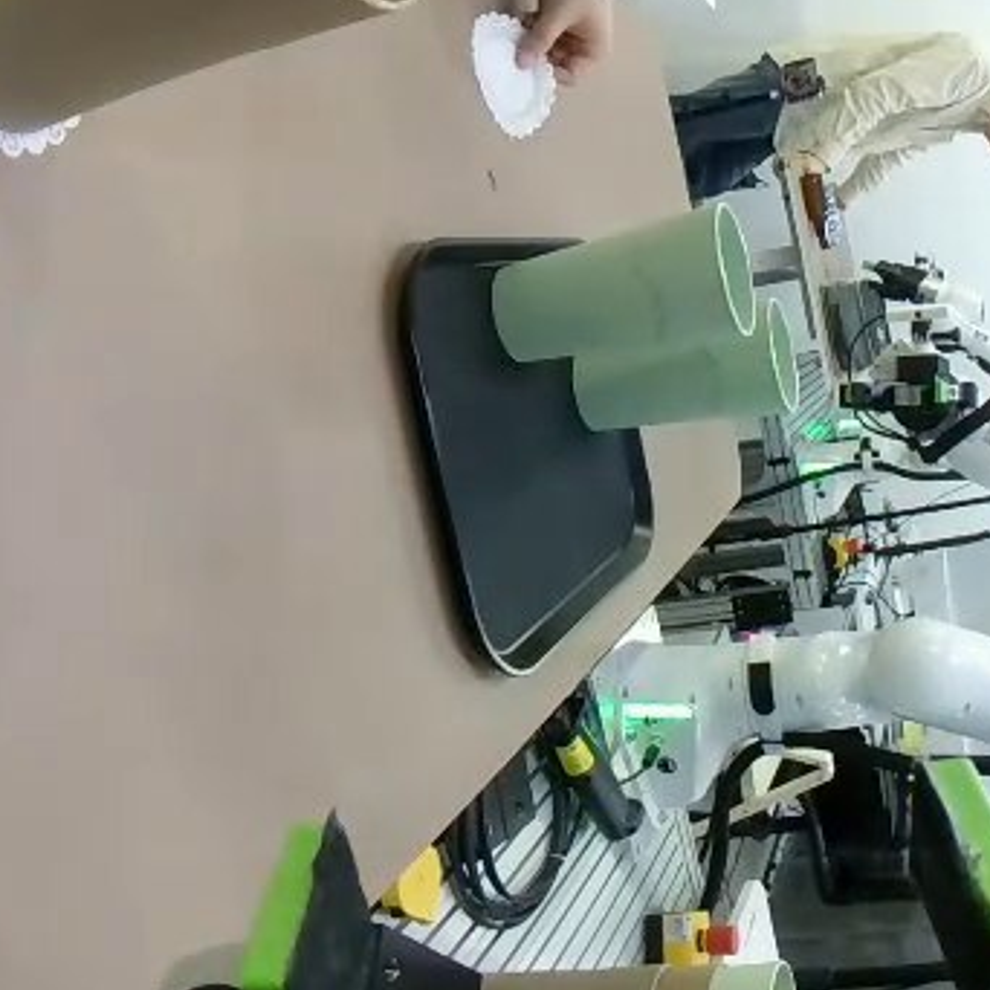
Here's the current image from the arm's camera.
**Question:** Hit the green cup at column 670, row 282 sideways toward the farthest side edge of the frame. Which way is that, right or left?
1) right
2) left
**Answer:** 2)

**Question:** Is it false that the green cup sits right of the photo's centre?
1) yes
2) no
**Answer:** 2)

